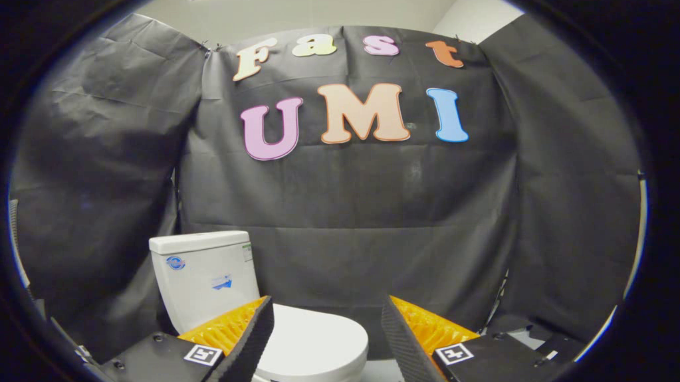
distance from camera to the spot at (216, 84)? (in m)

0.905

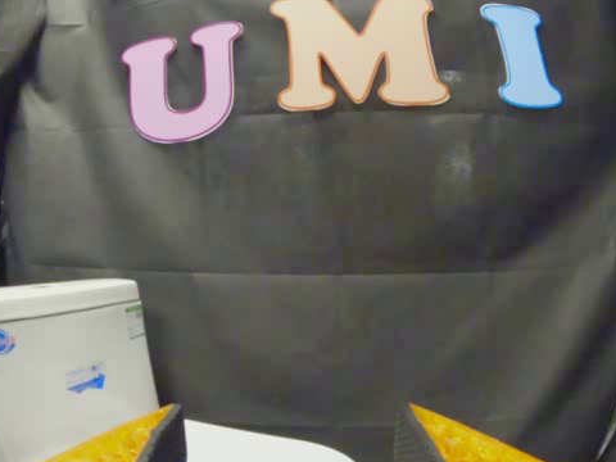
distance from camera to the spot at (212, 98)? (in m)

0.822

